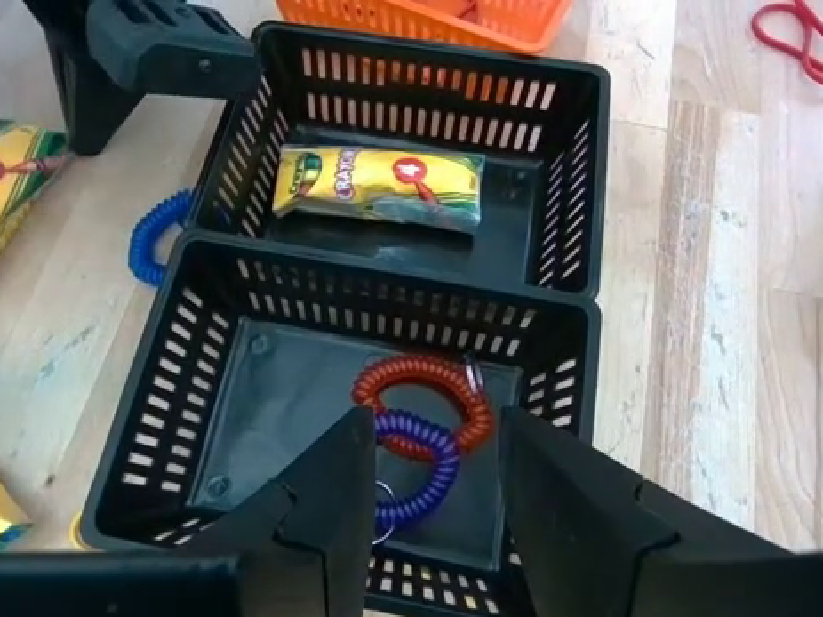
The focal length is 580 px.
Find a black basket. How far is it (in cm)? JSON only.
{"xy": [358, 89], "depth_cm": 26.9}
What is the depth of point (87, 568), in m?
0.035
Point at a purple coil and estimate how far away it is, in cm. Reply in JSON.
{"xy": [400, 512], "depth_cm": 22.0}
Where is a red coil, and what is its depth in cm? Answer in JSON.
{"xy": [420, 370], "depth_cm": 23.6}
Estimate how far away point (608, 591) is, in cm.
6.5
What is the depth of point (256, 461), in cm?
23.6
